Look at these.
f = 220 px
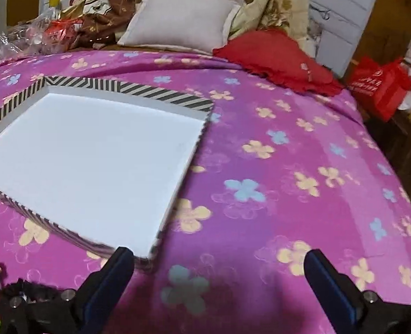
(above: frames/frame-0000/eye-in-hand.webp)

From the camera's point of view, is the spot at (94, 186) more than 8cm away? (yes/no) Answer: Yes
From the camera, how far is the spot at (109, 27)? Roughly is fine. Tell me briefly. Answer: The spot at (109, 27) sits about 63cm away.
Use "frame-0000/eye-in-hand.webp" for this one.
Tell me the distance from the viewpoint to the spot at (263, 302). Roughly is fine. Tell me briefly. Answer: It's about 14cm away.
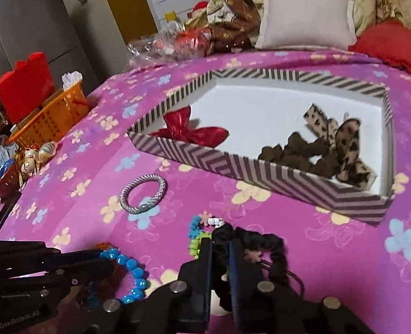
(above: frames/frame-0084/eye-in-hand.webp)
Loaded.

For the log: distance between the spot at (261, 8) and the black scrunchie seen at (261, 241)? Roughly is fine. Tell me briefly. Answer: Around 103cm, point to point.
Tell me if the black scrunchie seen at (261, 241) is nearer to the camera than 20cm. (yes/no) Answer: Yes
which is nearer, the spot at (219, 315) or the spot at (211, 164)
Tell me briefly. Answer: Going with the spot at (219, 315).
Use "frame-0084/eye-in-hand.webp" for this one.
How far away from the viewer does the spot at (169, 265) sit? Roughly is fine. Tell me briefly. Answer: I'd say 16cm.
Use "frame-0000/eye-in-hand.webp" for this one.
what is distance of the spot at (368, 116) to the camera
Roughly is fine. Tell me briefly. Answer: That's 74cm.
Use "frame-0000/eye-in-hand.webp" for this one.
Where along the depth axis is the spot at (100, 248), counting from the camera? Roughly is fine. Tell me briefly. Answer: 12cm or so.
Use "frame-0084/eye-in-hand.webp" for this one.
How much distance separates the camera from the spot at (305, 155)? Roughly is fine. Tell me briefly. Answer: Somewhere near 19cm.
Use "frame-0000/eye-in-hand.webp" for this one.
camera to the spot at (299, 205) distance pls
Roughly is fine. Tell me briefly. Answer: The spot at (299, 205) sits about 22cm away.
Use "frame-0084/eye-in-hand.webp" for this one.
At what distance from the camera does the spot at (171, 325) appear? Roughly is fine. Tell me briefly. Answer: 6cm, roughly.
